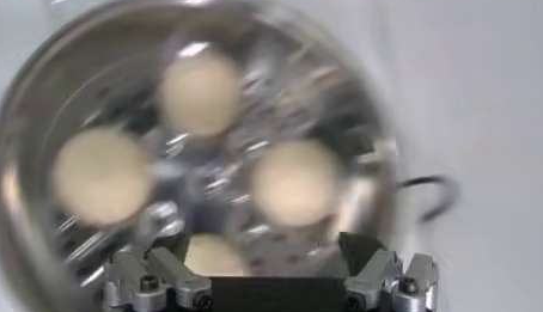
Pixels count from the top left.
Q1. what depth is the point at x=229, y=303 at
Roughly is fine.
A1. Approximately 6 inches

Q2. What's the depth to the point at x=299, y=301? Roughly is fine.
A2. Approximately 6 inches

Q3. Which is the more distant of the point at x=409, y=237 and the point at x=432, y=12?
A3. The point at x=432, y=12

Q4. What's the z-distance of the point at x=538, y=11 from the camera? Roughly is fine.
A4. Approximately 30 inches

